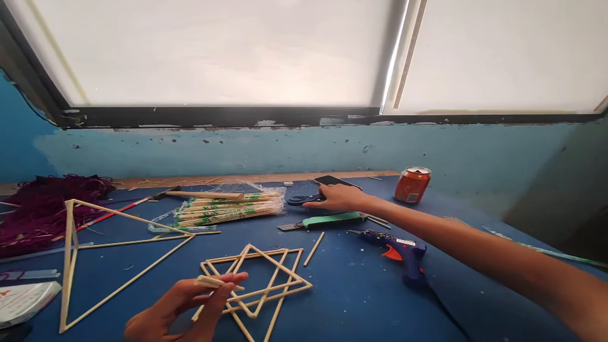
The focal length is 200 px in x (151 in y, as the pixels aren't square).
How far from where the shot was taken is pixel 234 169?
73.9cm

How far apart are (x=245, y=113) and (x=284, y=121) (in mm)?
129

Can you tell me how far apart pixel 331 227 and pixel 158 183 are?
1.902 feet

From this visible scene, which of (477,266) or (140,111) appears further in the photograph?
(140,111)

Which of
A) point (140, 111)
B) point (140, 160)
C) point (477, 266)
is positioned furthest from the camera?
point (140, 160)

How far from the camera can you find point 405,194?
510mm

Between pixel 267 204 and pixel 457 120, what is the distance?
80.4 centimetres

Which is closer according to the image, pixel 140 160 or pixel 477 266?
pixel 477 266

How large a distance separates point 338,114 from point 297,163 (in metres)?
0.266

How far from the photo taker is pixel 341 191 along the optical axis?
1.363ft

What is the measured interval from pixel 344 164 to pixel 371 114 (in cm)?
25.0

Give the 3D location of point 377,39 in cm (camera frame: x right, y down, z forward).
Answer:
(21.1, -50.3, 62.4)

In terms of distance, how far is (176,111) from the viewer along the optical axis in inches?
24.77

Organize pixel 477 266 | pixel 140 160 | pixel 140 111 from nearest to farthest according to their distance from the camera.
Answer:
pixel 477 266
pixel 140 111
pixel 140 160

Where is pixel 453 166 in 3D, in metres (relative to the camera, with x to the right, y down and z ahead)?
(0.663, -0.022, 0.908)

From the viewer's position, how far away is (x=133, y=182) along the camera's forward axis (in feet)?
2.090

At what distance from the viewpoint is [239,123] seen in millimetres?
669

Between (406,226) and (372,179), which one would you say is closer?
(406,226)

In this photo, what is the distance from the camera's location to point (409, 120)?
0.752m

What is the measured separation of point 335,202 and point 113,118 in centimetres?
73.2

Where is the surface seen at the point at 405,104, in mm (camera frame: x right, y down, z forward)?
(354, -305, 734)

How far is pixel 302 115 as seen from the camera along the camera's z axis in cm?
68.0

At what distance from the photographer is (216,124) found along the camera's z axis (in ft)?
2.162
